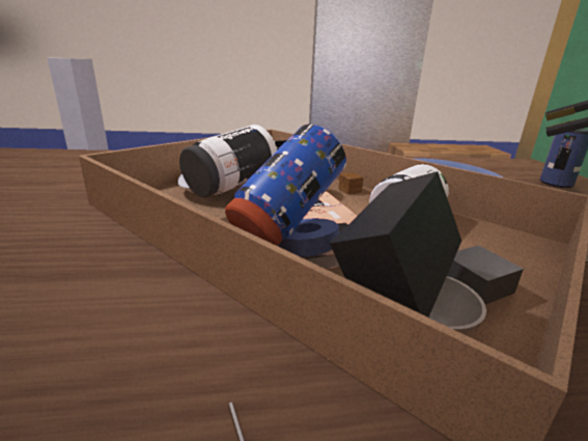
Prompt: Using depth, how far is the jar @ (287, 185) from the spot at pixel (347, 142)?
1: 223.1 cm
2: 1010.6 cm
3: 474.8 cm
4: 2151.1 cm
Response: 1

Prompt: distance from the block @ (401, 243) to the spot at pixel (455, 173)?
1: 20.0 cm
2: 36.6 cm
3: 10.9 cm
Response: 2

Prompt: Less than 10 cm between the lens and the block @ (401, 243)?
1: No
2: Yes
Response: 1

Prompt: i need the depth for the jar @ (287, 185)
1: 33.0 cm
2: 54.4 cm
3: 20.0 cm
4: 89.7 cm
Response: 1

Prompt: what is distance of the spot at pixel (455, 173) to the camera
1: 27.0 cm
2: 13.4 cm
3: 54.5 cm
Response: 3

